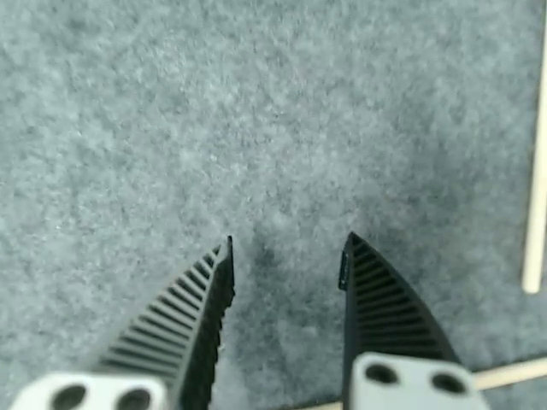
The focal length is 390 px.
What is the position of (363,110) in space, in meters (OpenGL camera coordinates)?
(0.034, 0.036, -0.143)

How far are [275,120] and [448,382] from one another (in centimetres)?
9.8

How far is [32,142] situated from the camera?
133mm

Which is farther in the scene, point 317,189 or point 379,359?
point 317,189

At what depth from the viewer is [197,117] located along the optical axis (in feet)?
0.452

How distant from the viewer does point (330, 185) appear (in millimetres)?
143

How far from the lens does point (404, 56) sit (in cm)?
14.5

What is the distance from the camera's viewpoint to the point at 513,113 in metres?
0.149

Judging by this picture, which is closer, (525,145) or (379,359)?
(379,359)

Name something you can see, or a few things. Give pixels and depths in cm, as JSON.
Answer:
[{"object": "chopstick", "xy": [535, 170], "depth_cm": 14.8}]

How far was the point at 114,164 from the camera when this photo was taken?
13.5 cm

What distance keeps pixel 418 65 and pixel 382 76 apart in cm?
1.5

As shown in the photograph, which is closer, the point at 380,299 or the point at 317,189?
the point at 380,299

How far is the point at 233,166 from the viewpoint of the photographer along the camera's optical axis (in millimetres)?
139

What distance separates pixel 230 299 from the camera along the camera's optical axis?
0.125 meters

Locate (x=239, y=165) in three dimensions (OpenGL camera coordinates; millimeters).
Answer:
(-12, 15, -139)

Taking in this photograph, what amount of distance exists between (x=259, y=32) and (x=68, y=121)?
0.074m

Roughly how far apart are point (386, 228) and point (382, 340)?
66mm
